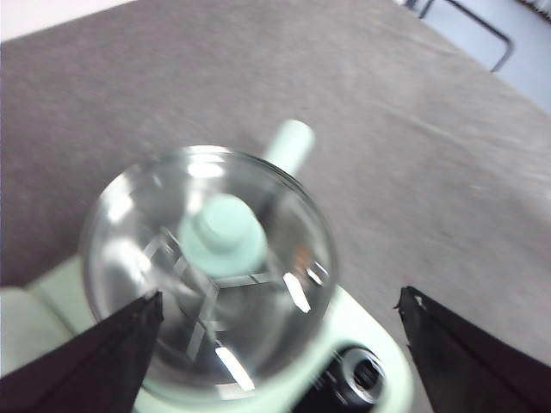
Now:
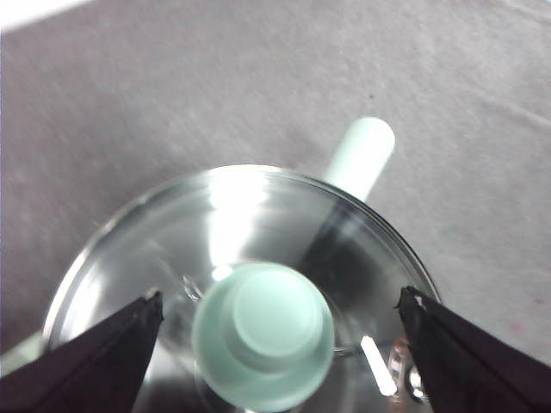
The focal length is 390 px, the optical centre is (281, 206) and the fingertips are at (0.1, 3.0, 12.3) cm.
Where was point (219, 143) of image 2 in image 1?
[181, 140]
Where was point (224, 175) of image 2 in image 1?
[194, 154]
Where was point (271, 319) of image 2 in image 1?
[228, 221]
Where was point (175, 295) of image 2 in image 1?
[159, 242]
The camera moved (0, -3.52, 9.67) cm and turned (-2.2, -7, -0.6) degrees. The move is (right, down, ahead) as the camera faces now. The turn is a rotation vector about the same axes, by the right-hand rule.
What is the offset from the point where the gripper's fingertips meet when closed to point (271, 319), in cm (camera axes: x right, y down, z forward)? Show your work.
Match in image 1: (228, 221)
Lens distortion: small
With the camera's turn undone = (228, 221) rotated by (2.2, 7, 0.6) degrees = (276, 206)
Shift in y = 206 − 319 = -113 px
Pixels from centre = 206 − 206 = 0 px
Depth = (focal length × move down − pixels from centre × move ahead) ÷ shift = (390 × (-3.52) − 0 × 9.67) ÷ (-113) = (-1372.8 − 0) ÷ (-113) = -1372.8 ÷ (-113) = 12.1 cm
Right of the camera = (x − centre x) × depth ÷ focal length = (271 − 281) × 12.1 ÷ 390 = -0.3 cm
Down from the camera = (y − centre y) × depth ÷ focal length = (319 − 206) × 12.1 ÷ 390 = 3.5 cm
From the fingertips = (right, down, depth) − fingertips = (-0.3, 3.5, 12.1) − (0.1, 3.0, 12.3) = (-0.4, 0.5, -0.2) cm
Between the fingers? yes
